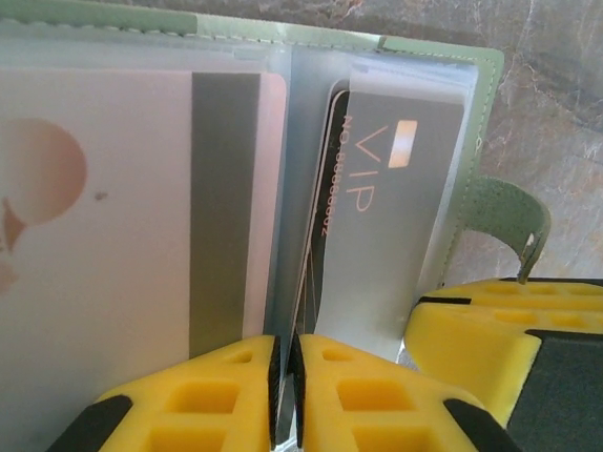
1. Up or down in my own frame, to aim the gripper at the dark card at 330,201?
up
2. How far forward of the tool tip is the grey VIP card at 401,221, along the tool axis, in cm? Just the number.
3
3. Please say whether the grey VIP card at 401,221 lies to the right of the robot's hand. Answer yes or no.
Yes.
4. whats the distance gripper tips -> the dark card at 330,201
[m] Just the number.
0.04
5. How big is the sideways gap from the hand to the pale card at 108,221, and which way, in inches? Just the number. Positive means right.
-1
